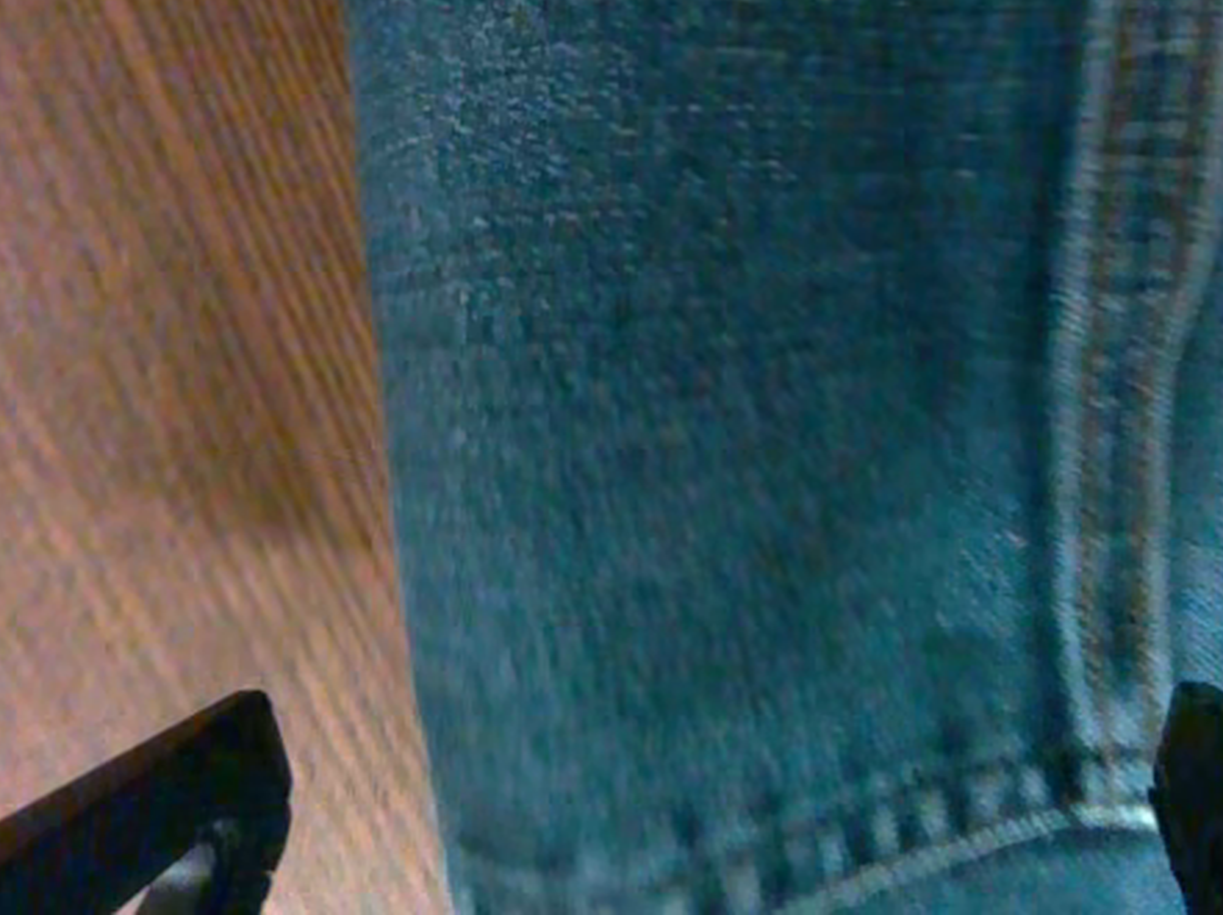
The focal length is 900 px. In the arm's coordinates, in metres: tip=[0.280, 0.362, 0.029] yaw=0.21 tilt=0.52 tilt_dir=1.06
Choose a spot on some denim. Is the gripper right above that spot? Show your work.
Denim: at (994, 264)
Spot straight below the gripper: (720, 737)
Error right in the image ~ 0.030 m
Error up in the image ~ 0.050 m
Image right, in the arm's axes = (cos(yaw), sin(yaw)) = (cos(0.21), sin(0.21)) = (0.978, 0.208)
Image up, in the arm's axes = (-sin(yaw), cos(yaw)) = (-0.208, 0.978)
Move = error right * image right + error up * image up = 0.030 * (0.978, 0.208) + 0.050 * (-0.208, 0.978) = (0.019, 0.055) m
Target = tip + move = (0.280, 0.362) + (0.019, 0.055) = (0.299, 0.417) m
Length of the move = sqrt(0.019**2 + 0.055**2) = 0.058 m
Lined up (within 0.02 m)? 0.058 >= 0.02, so no
